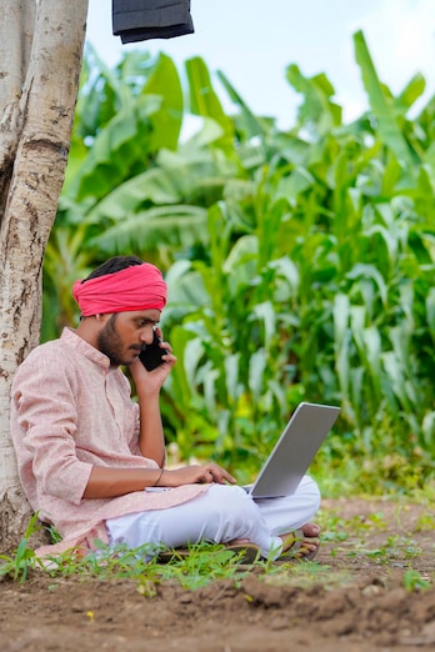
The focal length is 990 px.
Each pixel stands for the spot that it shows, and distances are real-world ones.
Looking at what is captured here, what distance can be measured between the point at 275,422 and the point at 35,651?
5.02 m

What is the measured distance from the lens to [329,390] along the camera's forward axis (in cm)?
728

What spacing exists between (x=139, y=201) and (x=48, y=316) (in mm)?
1559

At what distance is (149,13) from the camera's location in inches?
151

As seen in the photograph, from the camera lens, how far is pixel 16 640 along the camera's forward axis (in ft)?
8.00

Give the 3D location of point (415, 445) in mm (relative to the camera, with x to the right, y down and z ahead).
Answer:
(1396, 841, 6919)

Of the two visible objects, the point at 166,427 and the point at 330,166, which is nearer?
the point at 330,166

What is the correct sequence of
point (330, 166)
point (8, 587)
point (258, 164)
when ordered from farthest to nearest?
point (258, 164), point (330, 166), point (8, 587)

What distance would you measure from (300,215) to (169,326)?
229cm

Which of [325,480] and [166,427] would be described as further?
[166,427]

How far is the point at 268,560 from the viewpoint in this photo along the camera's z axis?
344cm

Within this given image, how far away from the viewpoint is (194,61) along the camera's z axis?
10879 millimetres

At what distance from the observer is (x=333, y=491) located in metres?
6.69

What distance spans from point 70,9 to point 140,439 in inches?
68.8

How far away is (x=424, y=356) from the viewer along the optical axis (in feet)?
23.2

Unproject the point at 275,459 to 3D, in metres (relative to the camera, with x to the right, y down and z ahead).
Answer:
(0.21, 0.49, 3.63)

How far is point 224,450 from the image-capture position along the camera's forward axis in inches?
297

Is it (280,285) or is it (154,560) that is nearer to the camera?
(154,560)

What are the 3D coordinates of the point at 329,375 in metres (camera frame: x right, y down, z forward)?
(0.83, 0.36, 7.26)

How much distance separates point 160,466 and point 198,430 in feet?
20.2

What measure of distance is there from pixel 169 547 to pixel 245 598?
89 cm

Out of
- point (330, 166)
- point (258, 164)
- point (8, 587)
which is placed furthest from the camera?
point (258, 164)

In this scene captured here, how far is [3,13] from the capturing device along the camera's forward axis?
4.09 m
